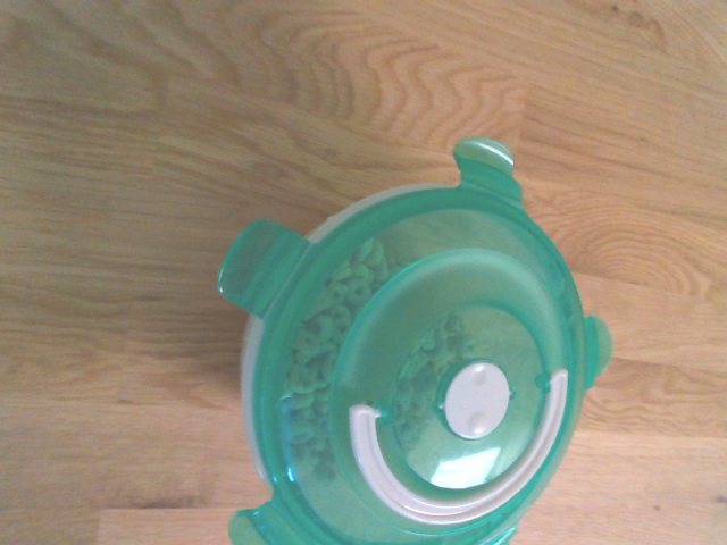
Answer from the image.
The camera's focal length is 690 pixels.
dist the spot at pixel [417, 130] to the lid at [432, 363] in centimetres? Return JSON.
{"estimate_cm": 16.0}
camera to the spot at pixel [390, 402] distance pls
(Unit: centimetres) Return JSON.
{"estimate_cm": 25.8}
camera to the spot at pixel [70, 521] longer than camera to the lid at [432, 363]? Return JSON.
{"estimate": true}
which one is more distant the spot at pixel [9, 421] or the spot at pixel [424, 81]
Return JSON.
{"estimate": "spot at pixel [424, 81]"}
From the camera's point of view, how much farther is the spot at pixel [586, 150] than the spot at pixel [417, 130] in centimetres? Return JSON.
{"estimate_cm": 6.4}
